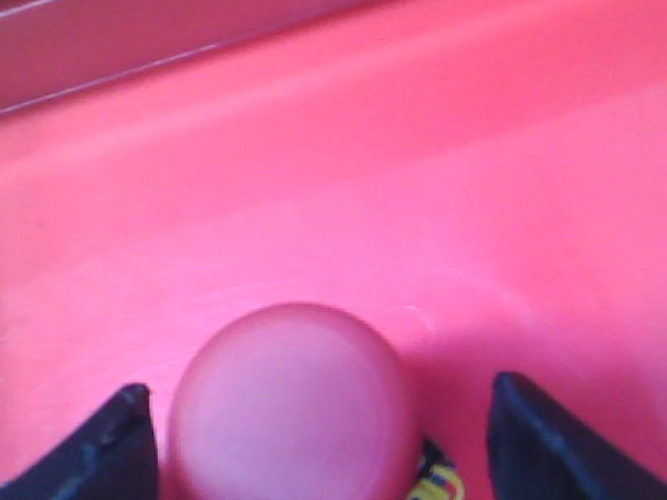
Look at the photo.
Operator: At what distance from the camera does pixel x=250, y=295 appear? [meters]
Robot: 0.194 m, roughly.
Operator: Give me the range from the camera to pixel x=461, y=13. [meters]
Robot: Close to 0.217 m.
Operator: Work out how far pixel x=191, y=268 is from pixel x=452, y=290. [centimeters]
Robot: Close to 7.3 cm.
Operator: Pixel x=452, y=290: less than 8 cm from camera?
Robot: No
